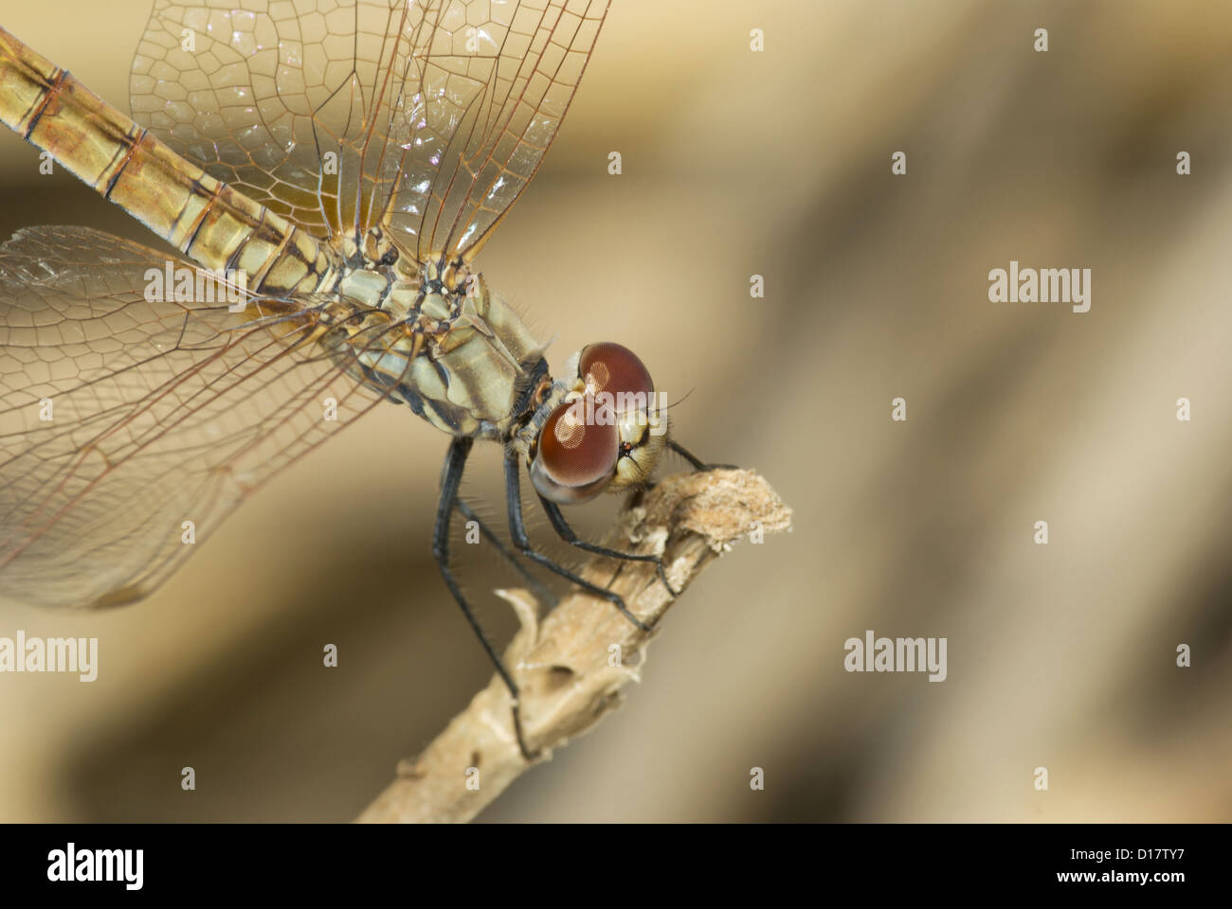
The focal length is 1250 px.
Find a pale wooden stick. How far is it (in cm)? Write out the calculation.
Pixel: (580, 647)
Edge pixels: (407, 820), (751, 473)
Span in pixels = sqrt((751 - 407)^2 + (820 - 473)^2) = 489 px
Real span: about 1.7 cm
Distance = focal length * real span / span in pixels = 1250 * 1.7 / 489 = 4.3 cm
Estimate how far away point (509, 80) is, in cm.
5.5
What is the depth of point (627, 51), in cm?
6.3
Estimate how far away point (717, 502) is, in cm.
4.3
